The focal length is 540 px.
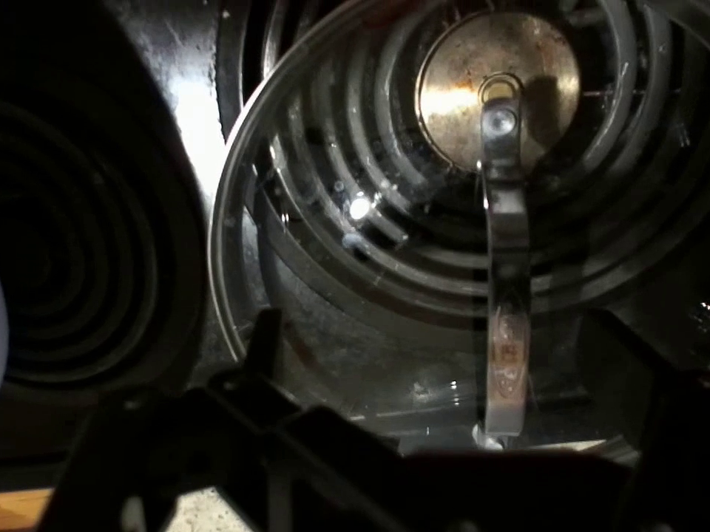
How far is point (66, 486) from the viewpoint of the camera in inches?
3.29

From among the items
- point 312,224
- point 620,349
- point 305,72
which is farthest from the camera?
point 312,224

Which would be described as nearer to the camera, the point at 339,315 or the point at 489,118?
the point at 489,118

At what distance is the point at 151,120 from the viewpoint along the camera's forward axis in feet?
0.773

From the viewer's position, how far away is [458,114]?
222 millimetres

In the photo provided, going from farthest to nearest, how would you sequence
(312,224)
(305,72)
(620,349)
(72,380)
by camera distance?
(72,380), (312,224), (305,72), (620,349)

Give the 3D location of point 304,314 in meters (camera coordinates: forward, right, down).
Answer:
(0.260, -0.025, 0.023)

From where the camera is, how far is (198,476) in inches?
4.47

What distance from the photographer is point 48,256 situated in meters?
0.260

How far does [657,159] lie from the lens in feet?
0.738

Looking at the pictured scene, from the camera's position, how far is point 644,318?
249mm

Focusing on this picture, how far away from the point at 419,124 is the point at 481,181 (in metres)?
0.035

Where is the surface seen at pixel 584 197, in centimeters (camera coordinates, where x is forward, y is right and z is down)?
(23.3, 9.6, -2.9)

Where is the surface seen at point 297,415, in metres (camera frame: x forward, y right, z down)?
(0.097, -0.010, 0.027)

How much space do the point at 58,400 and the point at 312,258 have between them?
0.558ft

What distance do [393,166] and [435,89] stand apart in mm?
35

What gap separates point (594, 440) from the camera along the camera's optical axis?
0.270 metres

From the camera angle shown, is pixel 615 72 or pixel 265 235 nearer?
pixel 615 72

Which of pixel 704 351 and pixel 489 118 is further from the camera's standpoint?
pixel 704 351

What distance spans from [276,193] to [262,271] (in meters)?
0.039

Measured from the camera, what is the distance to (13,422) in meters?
0.303

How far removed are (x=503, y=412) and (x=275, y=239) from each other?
12.4cm

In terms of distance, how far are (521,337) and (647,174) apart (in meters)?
0.108
